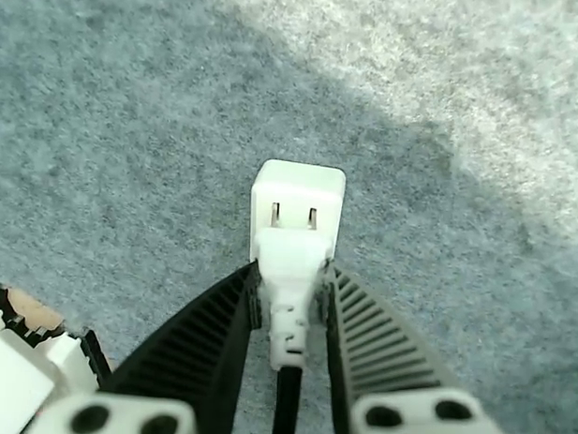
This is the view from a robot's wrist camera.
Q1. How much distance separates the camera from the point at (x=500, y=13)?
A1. approximately 8.3 centimeters

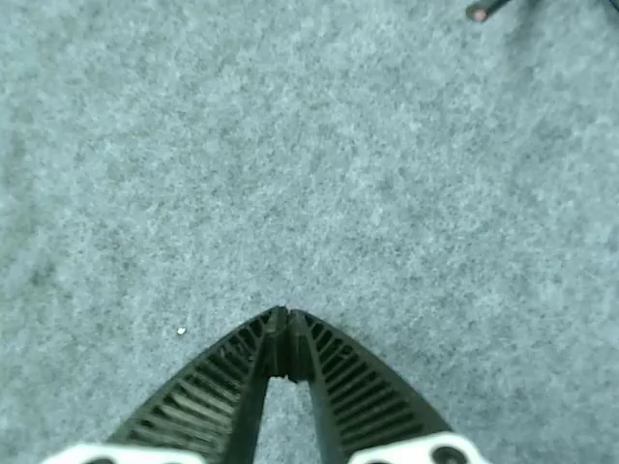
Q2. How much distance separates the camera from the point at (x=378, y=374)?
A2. approximately 9.8 centimeters

